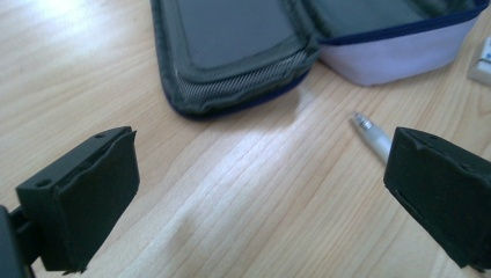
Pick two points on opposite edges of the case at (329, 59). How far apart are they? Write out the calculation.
Physical size ≈ 21.3 cm
Edge pixels: (158, 59), (453, 59)
Size in the image = 453 - 158 = 295 px
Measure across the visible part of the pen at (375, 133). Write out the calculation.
Physical size ≈ 1.1 cm
Edge pixels: (366, 141), (380, 129)
Size in the image = sqrt((380 - 366)^2 + (141 - 129)^2) = 18 px
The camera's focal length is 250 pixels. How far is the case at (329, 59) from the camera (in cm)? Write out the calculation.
Distance = focal length * physical size / size in the image = 250 * 21.3 / 295 = 18.1 cm
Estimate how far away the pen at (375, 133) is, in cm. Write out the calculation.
Distance = focal length * physical size / size in the image = 250 * 1.1 / 18 = 15.3 cm
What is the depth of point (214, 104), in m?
0.152
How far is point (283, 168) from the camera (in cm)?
15.0
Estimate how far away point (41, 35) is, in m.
0.199
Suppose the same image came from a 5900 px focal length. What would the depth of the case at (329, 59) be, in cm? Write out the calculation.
Distance = focal length * physical size / size in the image = 5900 * 21.3 / 295 = 426.0 cm
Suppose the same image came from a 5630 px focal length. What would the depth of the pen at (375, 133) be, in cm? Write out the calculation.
Distance = focal length * physical size / size in the image = 5630 * 1.1 / 18 = 344.1 cm
